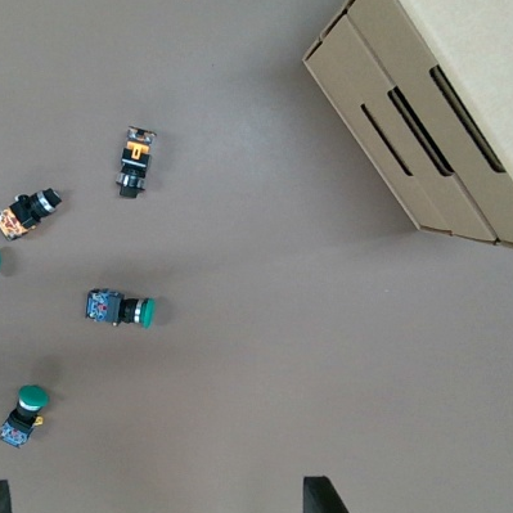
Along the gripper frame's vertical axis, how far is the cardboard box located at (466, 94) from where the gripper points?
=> Move the gripper 17.9 cm up.
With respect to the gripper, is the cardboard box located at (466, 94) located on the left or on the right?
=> That's right.
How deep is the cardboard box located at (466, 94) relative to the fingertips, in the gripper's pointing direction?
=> Roughly 18.1 cm ahead of the tips.
